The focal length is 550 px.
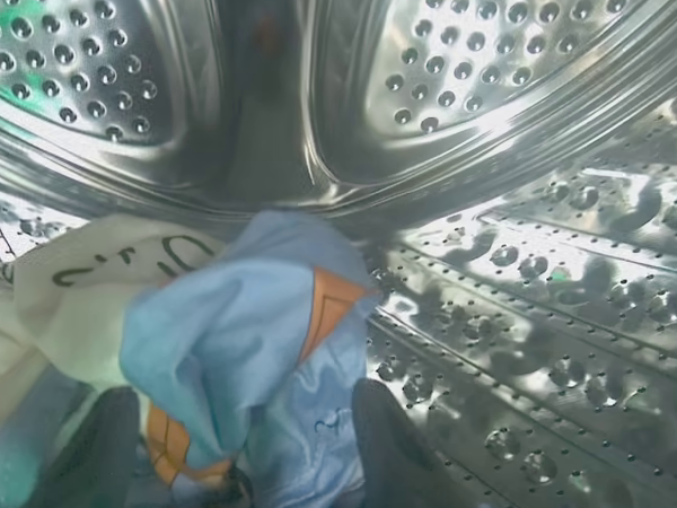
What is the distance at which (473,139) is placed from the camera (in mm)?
330

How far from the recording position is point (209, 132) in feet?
1.009

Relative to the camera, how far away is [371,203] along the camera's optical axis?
342 mm

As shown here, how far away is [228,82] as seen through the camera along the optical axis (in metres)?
0.290

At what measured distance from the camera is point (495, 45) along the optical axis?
302 mm

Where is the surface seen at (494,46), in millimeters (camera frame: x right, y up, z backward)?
(77, 101, -302)

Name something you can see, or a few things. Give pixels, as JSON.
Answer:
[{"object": "clothes", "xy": [228, 344]}]

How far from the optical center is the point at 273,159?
1.033ft

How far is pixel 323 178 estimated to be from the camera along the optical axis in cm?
32.8

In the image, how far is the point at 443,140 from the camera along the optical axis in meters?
0.330
